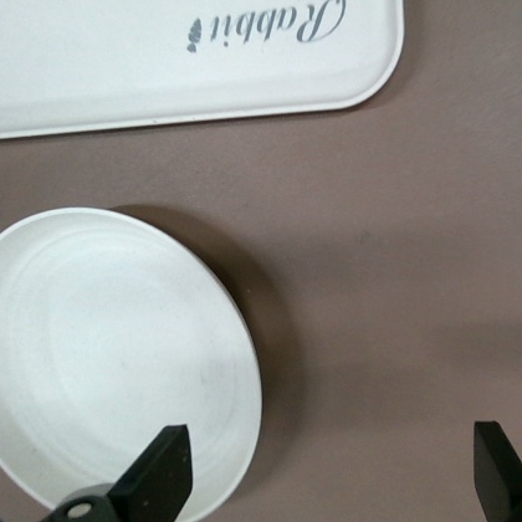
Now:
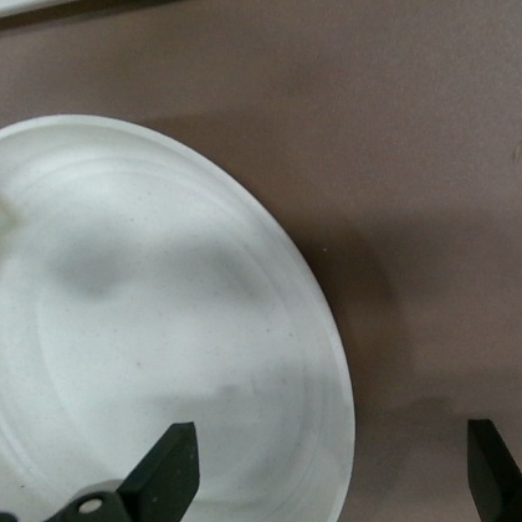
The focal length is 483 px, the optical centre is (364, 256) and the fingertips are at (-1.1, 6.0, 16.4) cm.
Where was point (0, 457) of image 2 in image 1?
[18, 430]
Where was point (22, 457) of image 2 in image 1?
[35, 430]
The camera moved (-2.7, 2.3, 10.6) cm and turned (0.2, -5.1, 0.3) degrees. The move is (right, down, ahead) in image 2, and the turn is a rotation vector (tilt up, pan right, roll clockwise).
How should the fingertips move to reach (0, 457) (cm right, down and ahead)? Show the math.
Match in image 1: (18, 430)
Lens distortion: small
With the camera's turn undone = (18, 430) rotated by (-0.2, 5.1, -0.3) degrees = (80, 424)
Shift in x = 80 - 0 = 80 px
Pixels from centre = 80 - 364 = -284 px
Depth = (focal length × move right - pixels from centre × move ahead) / shift = (483 × (-2.7) - (-284) × 10.6) / 80 = (-1304.1 - (-3010.4)) / 80 = 1706.3 / 80 = 21.3 cm
Right of the camera ≈ -16.2 cm
Down from the camera ≈ 9.0 cm
From the fingertips = (right, down, depth) - fingertips = (-16.2, 9.0, 21.3) - (-1.1, 6.0, 16.4) = (-15.1, 3.0, 4.9) cm
Would the fingertips close on that exact spot? no
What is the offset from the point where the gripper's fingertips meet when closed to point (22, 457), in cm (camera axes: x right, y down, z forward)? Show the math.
Match in image 1: (35, 430)
Lens distortion: small
With the camera's turn undone = (35, 430) rotated by (-0.2, 5.1, -0.3) degrees = (95, 424)
Shift in x = 95 - 22 = 73 px
Pixels from centre = 95 - 364 = -269 px
Depth = (focal length × move right - pixels from centre × move ahead) / shift = (483 × (-2.7) - (-269) × 10.6) / 73 = (-1304.1 - (-2851.4)) / 73 = 1547.3 / 73 = 21.2 cm
Right of the camera ≈ -15.2 cm
Down from the camera ≈ 9.0 cm
From the fingertips = (right, down, depth) - fingertips = (-15.2, 9.0, 21.2) - (-1.1, 6.0, 16.4) = (-14.1, 3.0, 4.8) cm
Would the fingertips close on that exact spot? no
